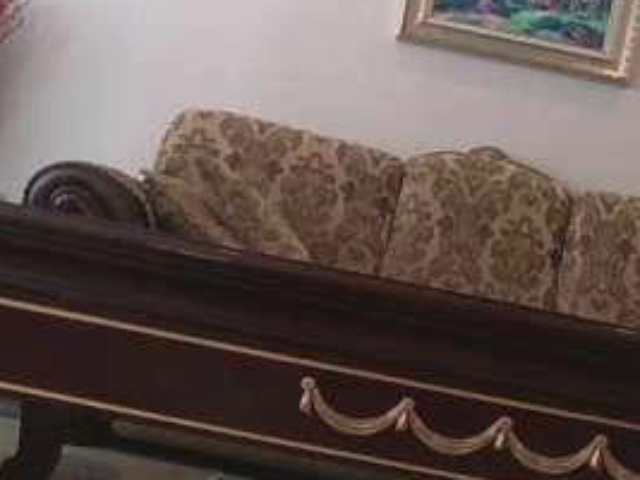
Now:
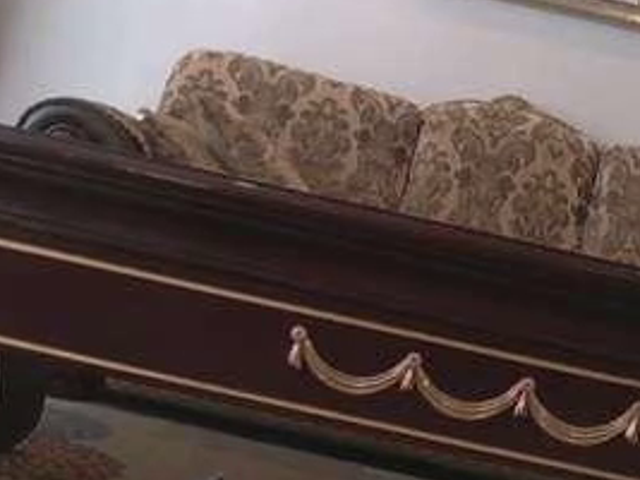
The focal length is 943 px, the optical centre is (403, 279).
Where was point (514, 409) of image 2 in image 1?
[494, 444]
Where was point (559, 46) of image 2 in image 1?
[532, 99]
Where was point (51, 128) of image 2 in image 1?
[59, 191]
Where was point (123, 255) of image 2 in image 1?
[155, 320]
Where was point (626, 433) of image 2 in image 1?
[591, 462]
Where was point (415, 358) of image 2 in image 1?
[409, 402]
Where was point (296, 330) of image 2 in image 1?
[306, 380]
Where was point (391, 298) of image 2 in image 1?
[387, 352]
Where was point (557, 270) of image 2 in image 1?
[527, 324]
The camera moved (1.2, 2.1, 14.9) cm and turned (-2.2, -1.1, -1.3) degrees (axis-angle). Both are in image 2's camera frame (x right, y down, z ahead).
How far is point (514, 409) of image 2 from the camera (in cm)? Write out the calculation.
In image 1: (494, 444)
Lens distortion: small
With the camera's turn undone = (494, 444) rotated by (2.2, 1.1, 1.3) degrees = (508, 409)
Disparity in x = 508 − 514 = -6 px, too small to triangulate
Depth by eye ≈ 88.4 cm
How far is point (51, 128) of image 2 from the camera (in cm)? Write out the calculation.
In image 1: (59, 191)
Lens distortion: small
With the camera's turn undone = (59, 191) rotated by (2.2, 1.1, 1.3) degrees = (80, 147)
Disparity in x = 80 − 51 = 29 px
Pixels from centre = 80 − 403 = -323 px
Depth = (focal length × move right − pixels from centre × move ahead) / disparity = (943 × 1.2 − (-323) × 14.9) / 29 = (1131.6 − (-4812.7)) / 29 = 5944.3 / 29 = 205.0 cm
